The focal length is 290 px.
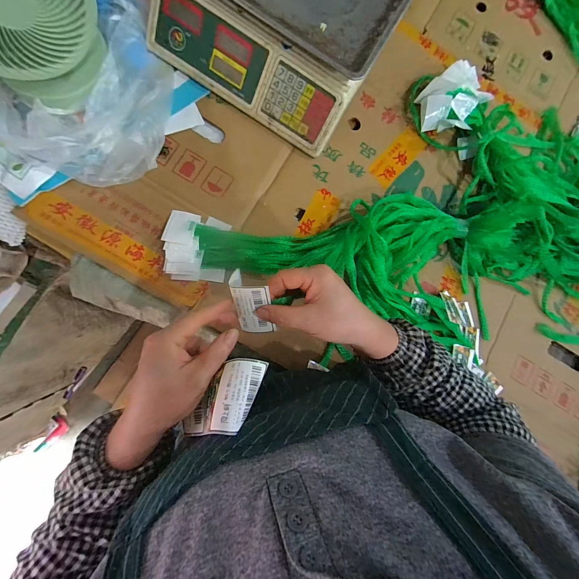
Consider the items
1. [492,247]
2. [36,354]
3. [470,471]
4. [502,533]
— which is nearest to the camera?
[502,533]

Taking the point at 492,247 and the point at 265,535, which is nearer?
the point at 265,535

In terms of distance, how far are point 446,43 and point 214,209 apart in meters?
0.57

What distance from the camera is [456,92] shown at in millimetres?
506

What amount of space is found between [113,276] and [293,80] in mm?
406

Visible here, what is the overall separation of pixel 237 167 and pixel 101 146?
19.6 cm

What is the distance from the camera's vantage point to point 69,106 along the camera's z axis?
45.3cm

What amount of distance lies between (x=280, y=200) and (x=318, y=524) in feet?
1.44

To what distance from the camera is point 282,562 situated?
0.551ft

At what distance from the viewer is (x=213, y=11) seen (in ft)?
1.40

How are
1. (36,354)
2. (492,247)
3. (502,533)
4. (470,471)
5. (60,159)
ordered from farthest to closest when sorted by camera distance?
(36,354)
(492,247)
(60,159)
(470,471)
(502,533)

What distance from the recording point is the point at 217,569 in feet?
0.57

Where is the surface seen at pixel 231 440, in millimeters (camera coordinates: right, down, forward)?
(-46, 121, 235)

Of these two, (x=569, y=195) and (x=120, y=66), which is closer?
(x=120, y=66)

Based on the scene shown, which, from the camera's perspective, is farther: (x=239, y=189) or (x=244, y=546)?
(x=239, y=189)

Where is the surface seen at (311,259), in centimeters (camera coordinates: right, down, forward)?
(3.4, -4.8, 46.9)

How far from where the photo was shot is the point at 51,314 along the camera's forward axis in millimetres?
669

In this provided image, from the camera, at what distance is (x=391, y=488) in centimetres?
19.9

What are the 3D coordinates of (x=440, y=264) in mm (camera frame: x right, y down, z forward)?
(277, -46, 537)

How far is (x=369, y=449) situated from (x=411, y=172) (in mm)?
485

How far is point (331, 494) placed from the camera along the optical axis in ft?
0.65

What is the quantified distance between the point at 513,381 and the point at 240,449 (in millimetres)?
561

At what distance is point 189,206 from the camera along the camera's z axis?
0.48 m
